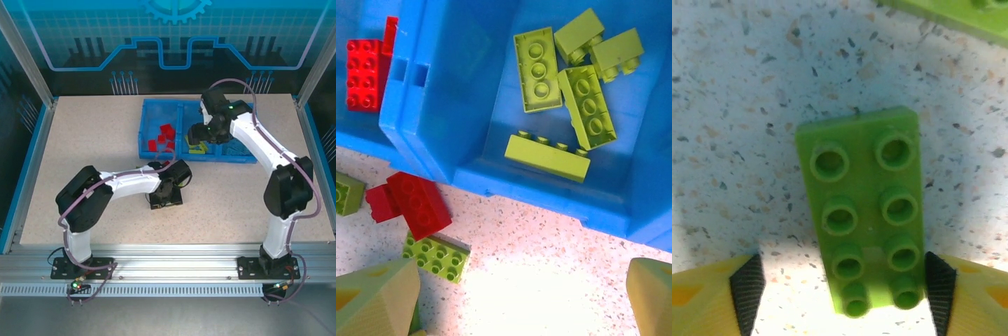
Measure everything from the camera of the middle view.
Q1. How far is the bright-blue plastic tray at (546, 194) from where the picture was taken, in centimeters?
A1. Around 19.4 cm.

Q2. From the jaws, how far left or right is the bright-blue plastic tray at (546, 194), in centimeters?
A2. Right 1.8 cm.

